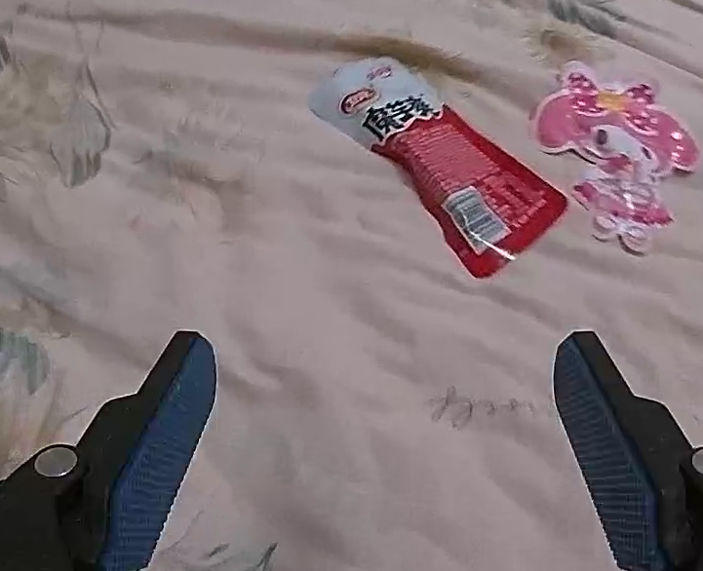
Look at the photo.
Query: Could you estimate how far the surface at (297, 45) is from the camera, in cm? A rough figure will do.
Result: 33 cm
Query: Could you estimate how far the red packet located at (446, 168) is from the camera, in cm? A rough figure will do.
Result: 28 cm
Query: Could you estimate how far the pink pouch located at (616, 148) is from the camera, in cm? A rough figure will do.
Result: 29 cm
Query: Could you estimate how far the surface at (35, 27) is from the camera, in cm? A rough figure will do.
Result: 33 cm
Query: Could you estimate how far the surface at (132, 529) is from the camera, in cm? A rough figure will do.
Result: 8 cm
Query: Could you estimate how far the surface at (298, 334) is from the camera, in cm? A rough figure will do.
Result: 24 cm
